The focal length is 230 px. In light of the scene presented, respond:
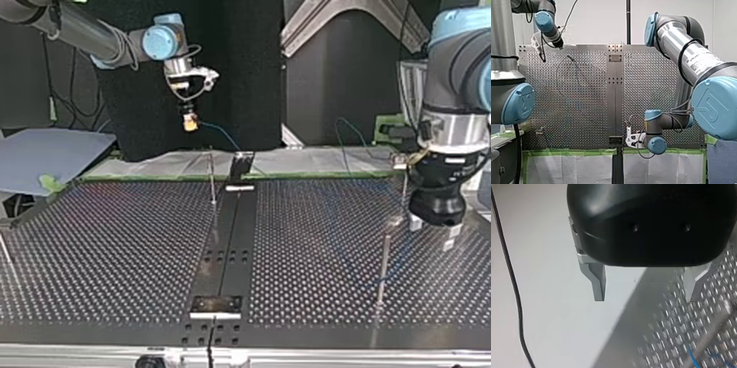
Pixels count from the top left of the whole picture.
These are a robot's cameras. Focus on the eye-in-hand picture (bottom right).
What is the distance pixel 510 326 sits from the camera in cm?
34.7

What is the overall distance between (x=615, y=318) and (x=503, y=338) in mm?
158

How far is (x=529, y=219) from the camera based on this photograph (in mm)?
488

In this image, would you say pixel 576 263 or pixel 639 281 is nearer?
pixel 639 281

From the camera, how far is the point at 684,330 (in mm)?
338

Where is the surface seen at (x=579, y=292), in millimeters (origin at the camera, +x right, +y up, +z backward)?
(-56, -27, -379)

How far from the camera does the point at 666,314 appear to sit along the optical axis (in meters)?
0.354

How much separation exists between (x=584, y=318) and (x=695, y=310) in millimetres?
172

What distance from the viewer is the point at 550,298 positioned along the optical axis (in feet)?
1.218

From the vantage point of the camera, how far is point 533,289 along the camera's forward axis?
38.3cm

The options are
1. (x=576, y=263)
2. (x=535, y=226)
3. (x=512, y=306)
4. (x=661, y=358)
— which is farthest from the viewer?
(x=535, y=226)

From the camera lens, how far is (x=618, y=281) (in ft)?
1.293

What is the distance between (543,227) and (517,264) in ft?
0.338

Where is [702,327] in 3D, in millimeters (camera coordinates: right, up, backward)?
(133, -78, -340)

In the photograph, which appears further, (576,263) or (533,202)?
(533,202)

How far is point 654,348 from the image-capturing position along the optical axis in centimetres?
32.0

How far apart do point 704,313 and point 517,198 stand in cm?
45.3
